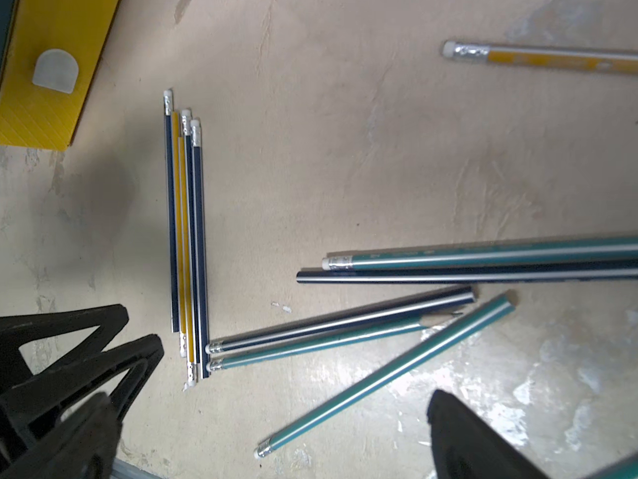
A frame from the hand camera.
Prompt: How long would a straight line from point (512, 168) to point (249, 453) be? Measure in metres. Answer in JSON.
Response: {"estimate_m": 0.24}

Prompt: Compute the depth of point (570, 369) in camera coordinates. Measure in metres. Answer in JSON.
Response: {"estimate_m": 0.16}

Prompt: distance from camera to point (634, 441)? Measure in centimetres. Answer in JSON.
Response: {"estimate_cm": 15}

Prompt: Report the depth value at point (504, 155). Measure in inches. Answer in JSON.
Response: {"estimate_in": 6}

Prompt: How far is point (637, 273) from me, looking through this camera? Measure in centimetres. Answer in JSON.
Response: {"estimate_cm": 14}

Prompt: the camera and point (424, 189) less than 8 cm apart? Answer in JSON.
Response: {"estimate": false}

